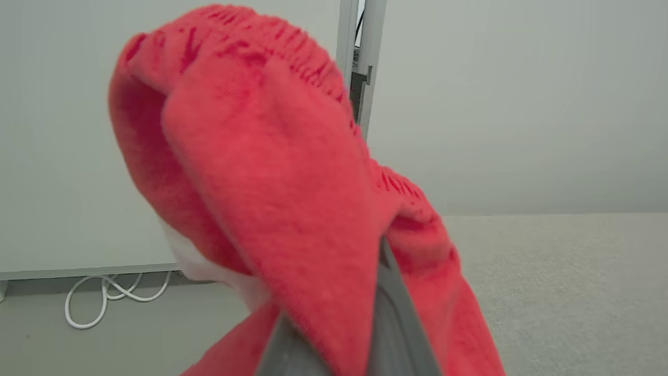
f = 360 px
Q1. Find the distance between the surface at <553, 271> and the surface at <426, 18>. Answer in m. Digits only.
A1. 0.481

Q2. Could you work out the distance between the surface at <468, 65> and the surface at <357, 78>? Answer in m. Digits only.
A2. 0.223

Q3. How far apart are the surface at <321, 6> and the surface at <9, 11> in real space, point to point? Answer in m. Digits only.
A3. 0.463

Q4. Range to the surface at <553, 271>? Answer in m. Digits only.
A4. 0.355

